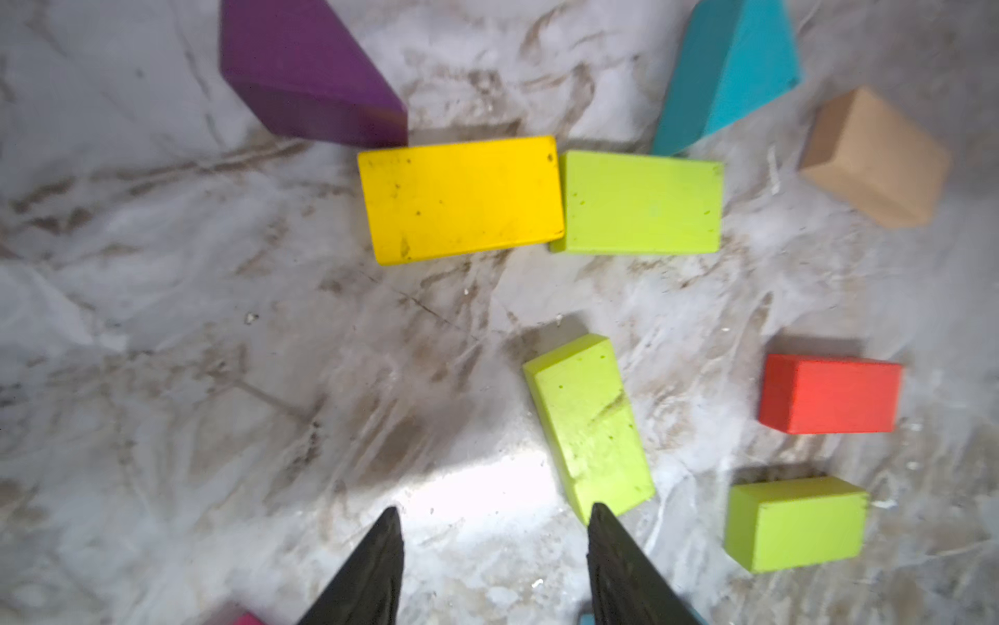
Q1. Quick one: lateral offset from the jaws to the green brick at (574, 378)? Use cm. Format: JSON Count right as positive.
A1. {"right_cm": 2.7}

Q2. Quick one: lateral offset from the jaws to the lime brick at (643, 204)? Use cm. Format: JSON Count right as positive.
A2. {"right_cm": 5.0}

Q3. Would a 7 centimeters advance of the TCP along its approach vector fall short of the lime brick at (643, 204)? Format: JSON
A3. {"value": false}

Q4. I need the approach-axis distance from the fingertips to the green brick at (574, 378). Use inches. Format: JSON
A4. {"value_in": 1.4}

